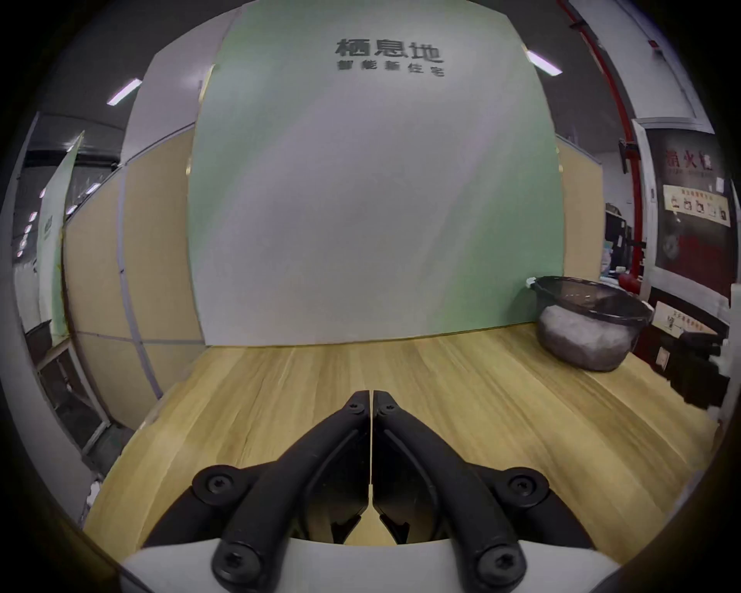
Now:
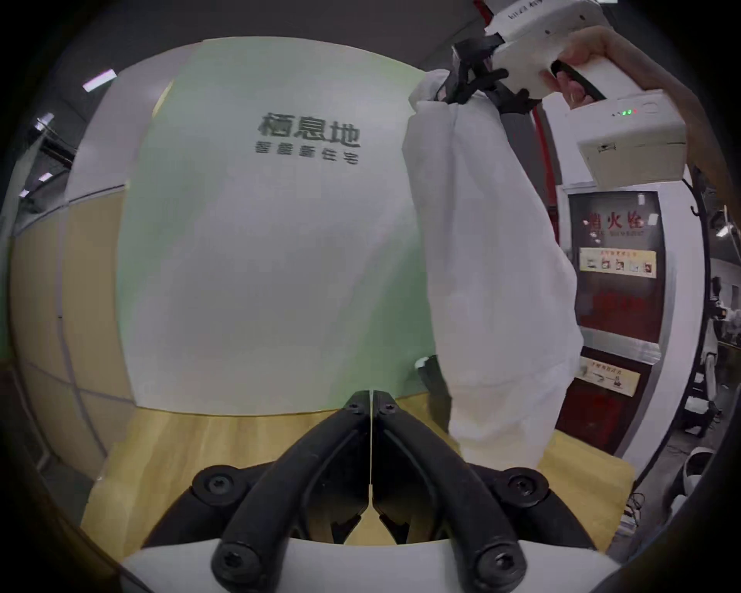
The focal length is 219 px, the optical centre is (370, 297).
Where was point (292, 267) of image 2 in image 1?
[394, 169]
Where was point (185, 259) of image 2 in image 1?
[269, 169]
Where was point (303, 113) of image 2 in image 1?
[379, 37]
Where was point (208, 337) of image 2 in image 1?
[297, 249]
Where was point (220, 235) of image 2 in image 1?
[309, 141]
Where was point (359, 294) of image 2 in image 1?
[466, 201]
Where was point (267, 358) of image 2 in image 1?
[366, 271]
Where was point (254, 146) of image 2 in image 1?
[335, 64]
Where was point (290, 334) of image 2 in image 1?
[393, 242]
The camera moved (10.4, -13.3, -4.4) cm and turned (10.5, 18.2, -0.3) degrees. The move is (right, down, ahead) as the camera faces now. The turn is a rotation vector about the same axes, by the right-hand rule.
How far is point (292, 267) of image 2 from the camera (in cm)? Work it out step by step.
Match in image 1: (394, 169)
Lens distortion: too large to triangulate
Depth by eye ~ 53.8 cm
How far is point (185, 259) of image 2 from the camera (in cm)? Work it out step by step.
Match in image 1: (269, 169)
Lens distortion: too large to triangulate
Depth by eye ~ 42.2 cm
